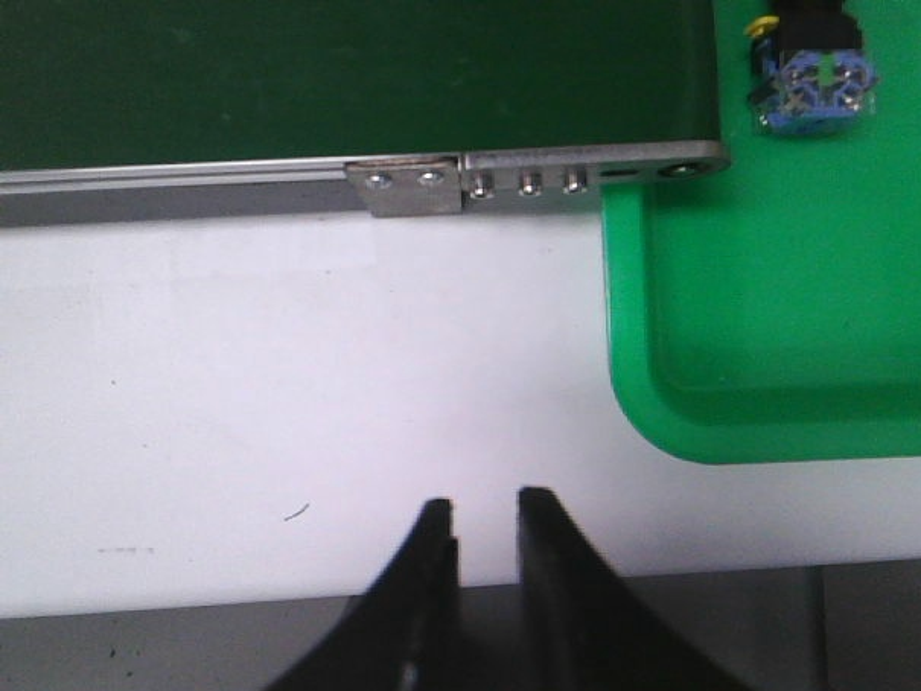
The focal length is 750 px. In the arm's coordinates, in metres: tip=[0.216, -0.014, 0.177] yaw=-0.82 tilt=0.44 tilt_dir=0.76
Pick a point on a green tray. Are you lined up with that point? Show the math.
Green tray: pixel (793, 288)
Spot straight below the gripper: (500, 468)
Gap right in the image ≈ 0.113 m
Gap up in the image ≈ 0.065 m
Image right, in the arm's axes = (cos(yaw), sin(yaw)) = (cos(-0.82), sin(-0.82)) = (0.682, -0.731)
Image up, in the arm's axes = (-sin(yaw), cos(yaw)) = (0.731, 0.682)
Move = gap right * image right + gap up * image up = 0.113 * (0.682, -0.731) + 0.065 * (0.731, 0.682) = (0.125, -0.038) m
Target = tip + move = (0.216, -0.014) + (0.125, -0.038) = (0.341, -0.052) m
Length of the move = sqrt(0.125^2 + (-0.038)^2) = 0.131 m
Lined up (within 0.02 m)? 0.131 >= 0.02, so no
